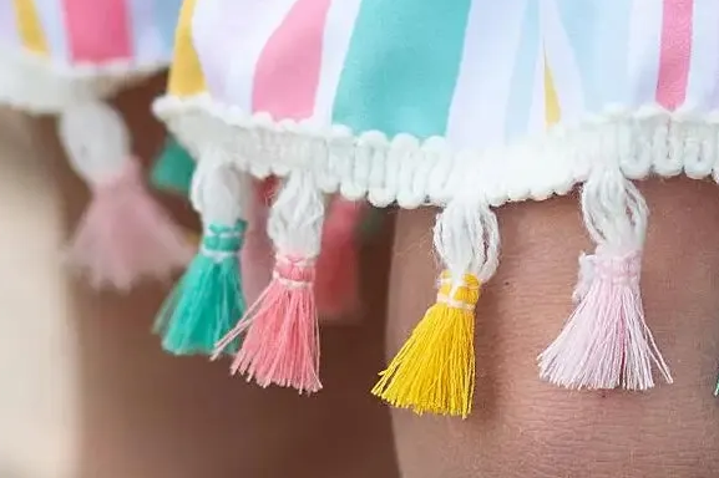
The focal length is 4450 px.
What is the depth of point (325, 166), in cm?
74.3
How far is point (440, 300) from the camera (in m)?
0.73
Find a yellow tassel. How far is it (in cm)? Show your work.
Location: (439, 356)
Edge pixels: (416, 410), (467, 279)
Size in pixels = sqrt((467 - 416)^2 + (410 - 279)^2) = 141 px
True size ≈ 2.3 cm
Depth = focal length * true size / size in pixels = 4450 * 2.3 / 141 = 72.6 cm
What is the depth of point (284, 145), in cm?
74.6
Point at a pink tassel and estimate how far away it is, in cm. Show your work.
Location: (608, 298)
Edge pixels: (601, 387), (616, 172)
Size in pixels = sqrt((616 - 601)^2 + (387 - 172)^2) = 216 px
True size ≈ 3.5 cm
Depth = focal length * true size / size in pixels = 4450 * 3.5 / 216 = 72.1 cm
